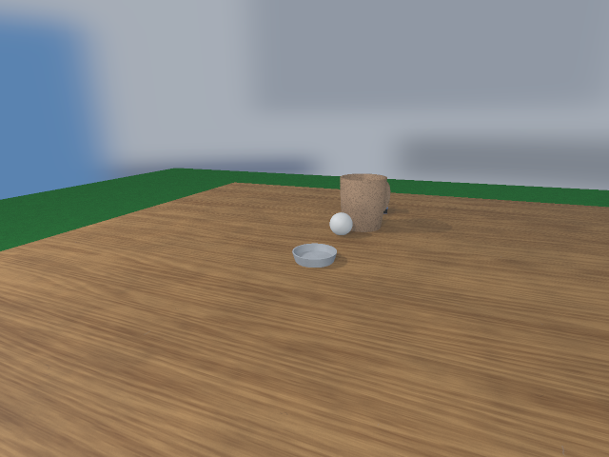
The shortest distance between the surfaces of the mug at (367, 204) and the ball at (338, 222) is 8 millimetres.
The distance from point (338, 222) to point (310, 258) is 114 millimetres.
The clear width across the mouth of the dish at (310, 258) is 61 millimetres.
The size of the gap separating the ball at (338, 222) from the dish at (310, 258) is 72 millimetres.
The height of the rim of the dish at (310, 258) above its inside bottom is 10 millimetres.
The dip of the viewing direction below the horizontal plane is 17°.
